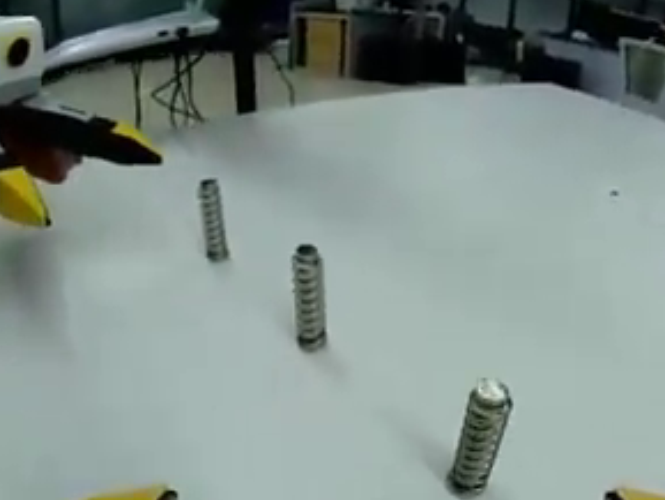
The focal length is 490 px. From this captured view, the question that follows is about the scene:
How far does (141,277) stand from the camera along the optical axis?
33.2 centimetres

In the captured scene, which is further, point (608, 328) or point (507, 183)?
point (507, 183)

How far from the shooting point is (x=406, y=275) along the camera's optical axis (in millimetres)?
326

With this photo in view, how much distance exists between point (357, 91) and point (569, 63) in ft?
6.54

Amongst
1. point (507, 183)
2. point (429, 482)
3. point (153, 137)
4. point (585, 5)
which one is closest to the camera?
point (429, 482)

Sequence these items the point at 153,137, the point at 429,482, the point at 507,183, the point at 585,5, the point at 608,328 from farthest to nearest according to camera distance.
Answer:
1. the point at 585,5
2. the point at 153,137
3. the point at 507,183
4. the point at 608,328
5. the point at 429,482

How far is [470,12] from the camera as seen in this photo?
503.6 centimetres

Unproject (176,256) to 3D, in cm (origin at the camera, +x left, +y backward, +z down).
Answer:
(11.8, -35.6, 0.4)

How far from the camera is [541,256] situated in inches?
13.72

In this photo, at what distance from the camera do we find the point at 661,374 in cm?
22.6

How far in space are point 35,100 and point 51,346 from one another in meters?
0.19

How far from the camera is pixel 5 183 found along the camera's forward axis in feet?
0.79

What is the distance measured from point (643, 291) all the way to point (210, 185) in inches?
12.38

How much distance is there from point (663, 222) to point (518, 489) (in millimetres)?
377

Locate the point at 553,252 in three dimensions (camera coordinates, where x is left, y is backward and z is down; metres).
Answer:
(-0.172, -0.354, 0.000)

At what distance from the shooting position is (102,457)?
19.3 centimetres

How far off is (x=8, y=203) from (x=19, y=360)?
0.310ft

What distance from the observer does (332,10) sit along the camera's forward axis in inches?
200.90

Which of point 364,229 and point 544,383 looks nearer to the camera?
point 544,383

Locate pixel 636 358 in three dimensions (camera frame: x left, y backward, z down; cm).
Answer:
(-17.7, -24.0, 6.1)

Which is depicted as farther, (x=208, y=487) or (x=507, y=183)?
(x=507, y=183)

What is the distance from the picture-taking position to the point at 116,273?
33.7cm

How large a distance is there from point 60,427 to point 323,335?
150 millimetres
